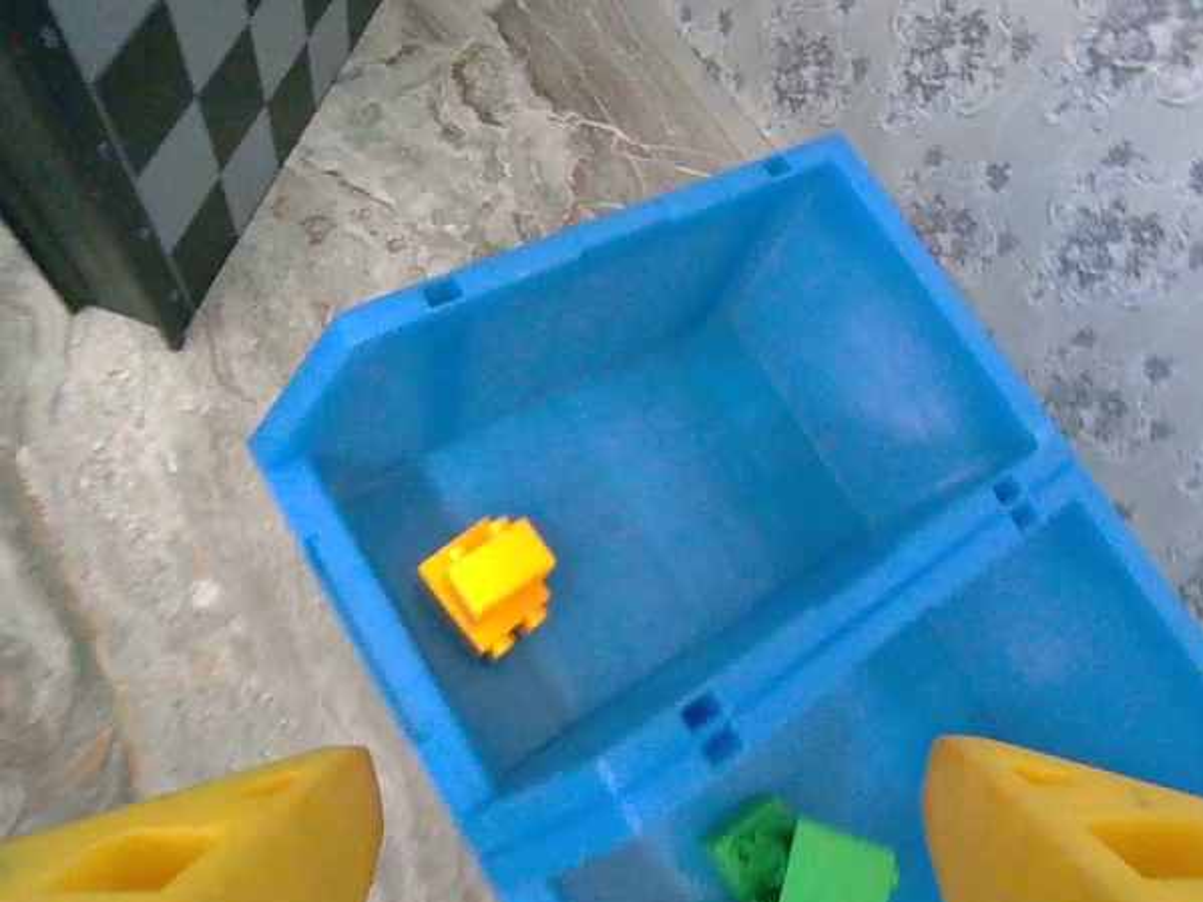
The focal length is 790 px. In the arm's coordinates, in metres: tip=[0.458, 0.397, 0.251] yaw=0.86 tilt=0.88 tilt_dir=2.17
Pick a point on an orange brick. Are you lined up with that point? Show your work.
Orange brick: at (487, 583)
Going straight down, the gripper lands at: (499, 799)
Gap right in the picture ≈ -0.007 m
Gap up in the picture ≈ 0.065 m
Picture right, in the arm's axes = (cos(yaw), sin(yaw)) = (cos(0.86), sin(0.86)) = (0.652, 0.758)
Picture up, in the arm's axes = (-sin(yaw), cos(yaw)) = (-0.758, 0.652)
Move = gap right · picture right + gap up · picture up = -0.007 · (0.652, 0.758) + 0.065 · (-0.758, 0.652) = (-0.054, 0.037) m
New position = tip + move = (0.458, 0.397) + (-0.054, 0.037) = (0.404, 0.434) m
Distance to move = √((-0.054)² + 0.037²) = 0.065 m
Lined up (within 0.02 m)? 0.065 ≥ 0.02, so no
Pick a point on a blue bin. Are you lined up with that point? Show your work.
Blue bin: at (663, 230)
Going straight down, the gripper lands at: (499, 799)
Gap right in the picture ≈ 0.042 m
Gap up in the picture ≈ 0.181 m
Picture right, in the arm's axes = (cos(yaw), sin(yaw)) = (cos(0.86), sin(0.86)) = (0.652, 0.758)
Picture up, in the arm's axes = (-sin(yaw), cos(yaw)) = (-0.758, 0.652)
Move = gap right · picture right + gap up · picture up = 0.042 · (0.652, 0.758) + 0.181 · (-0.758, 0.652) = (-0.110, 0.150) m
New position = tip + move = (0.458, 0.397) + (-0.110, 0.150) = (0.348, 0.547) m
Distance to move = √((-0.110)² + 0.150²) = 0.186 m
Lined up (within 0.02 m)? 0.186 ≥ 0.02, so no
